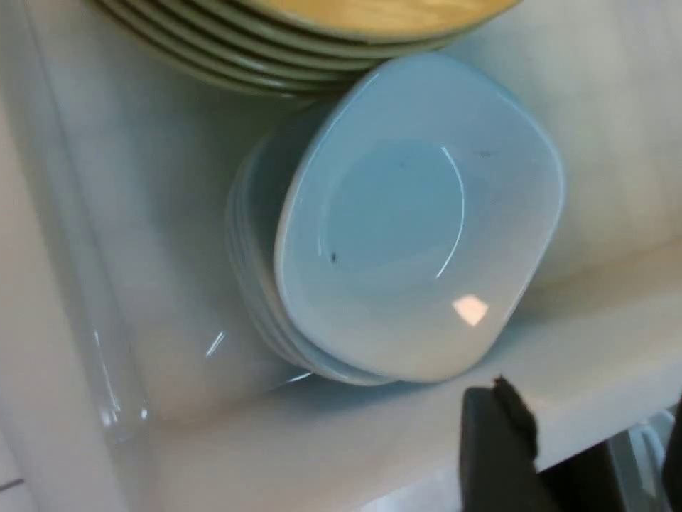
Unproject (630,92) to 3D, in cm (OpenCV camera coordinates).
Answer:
(18.5, -10.5, 41.5)

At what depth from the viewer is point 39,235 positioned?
0.585 ft

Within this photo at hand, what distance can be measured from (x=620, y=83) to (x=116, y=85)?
0.305m

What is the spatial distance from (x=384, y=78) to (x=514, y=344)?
0.484 feet

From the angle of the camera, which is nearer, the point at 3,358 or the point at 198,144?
the point at 3,358

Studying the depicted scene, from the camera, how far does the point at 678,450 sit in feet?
0.395

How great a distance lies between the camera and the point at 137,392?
0.979 ft

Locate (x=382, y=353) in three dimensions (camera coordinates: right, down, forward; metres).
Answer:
(0.018, 0.042, 0.274)

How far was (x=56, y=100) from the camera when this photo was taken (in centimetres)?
29.0

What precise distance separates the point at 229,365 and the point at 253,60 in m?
0.151

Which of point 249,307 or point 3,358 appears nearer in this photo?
point 3,358

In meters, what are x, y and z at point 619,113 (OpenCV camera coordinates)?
(0.177, -0.091, 0.411)

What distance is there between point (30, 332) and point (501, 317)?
198mm

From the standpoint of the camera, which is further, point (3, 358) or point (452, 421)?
point (452, 421)

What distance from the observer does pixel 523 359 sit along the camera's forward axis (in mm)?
296

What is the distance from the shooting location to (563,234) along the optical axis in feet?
1.283

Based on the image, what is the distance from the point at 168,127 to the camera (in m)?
0.307

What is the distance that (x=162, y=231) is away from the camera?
0.305 metres

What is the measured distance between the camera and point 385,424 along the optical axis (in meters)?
0.263

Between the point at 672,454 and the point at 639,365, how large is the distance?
0.530 ft

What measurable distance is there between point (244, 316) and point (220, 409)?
46 mm
